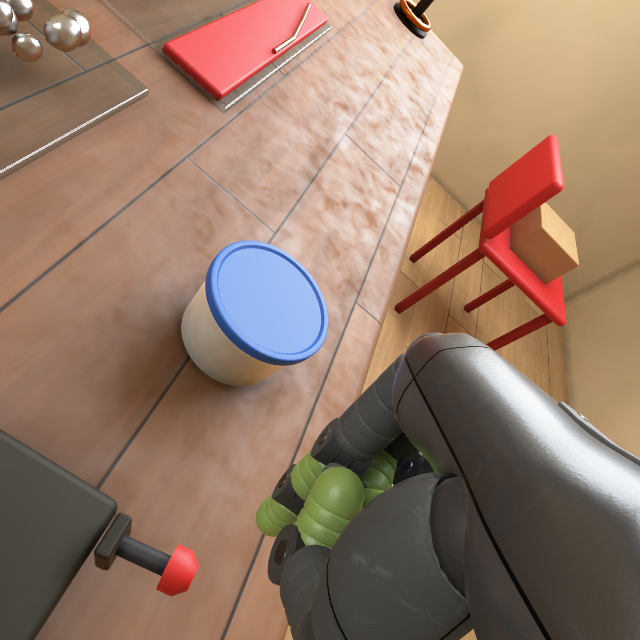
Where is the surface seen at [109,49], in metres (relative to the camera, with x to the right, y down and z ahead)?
(-0.221, -0.284, 0.512)

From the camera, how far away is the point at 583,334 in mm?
2712

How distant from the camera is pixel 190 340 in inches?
15.28

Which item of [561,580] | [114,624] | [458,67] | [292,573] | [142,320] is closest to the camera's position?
[561,580]

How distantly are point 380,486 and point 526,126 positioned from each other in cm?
271.1

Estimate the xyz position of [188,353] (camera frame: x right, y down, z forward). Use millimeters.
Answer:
(-107, 27, 396)

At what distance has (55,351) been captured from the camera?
33.5 centimetres

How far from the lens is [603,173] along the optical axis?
249.0 centimetres

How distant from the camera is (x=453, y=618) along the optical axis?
89 mm

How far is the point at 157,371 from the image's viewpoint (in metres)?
0.37

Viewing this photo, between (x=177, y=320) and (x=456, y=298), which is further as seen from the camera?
(x=456, y=298)

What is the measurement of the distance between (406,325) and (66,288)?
1652 millimetres

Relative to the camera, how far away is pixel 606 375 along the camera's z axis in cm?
239.8

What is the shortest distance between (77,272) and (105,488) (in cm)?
16.3

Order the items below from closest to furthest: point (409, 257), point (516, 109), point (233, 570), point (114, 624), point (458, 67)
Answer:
point (114, 624) < point (233, 570) < point (458, 67) < point (409, 257) < point (516, 109)

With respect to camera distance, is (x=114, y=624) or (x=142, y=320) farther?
(x=142, y=320)

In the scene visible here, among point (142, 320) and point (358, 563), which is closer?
point (358, 563)

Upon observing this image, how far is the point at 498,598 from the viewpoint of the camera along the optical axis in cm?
7.2

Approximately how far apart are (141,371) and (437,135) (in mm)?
831

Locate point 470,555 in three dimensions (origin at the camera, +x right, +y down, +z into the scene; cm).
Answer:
(2.5, 3.9, 8.1)

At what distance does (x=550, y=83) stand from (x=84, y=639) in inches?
106.37

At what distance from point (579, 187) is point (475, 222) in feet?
1.81

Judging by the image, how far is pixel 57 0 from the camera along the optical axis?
499 millimetres
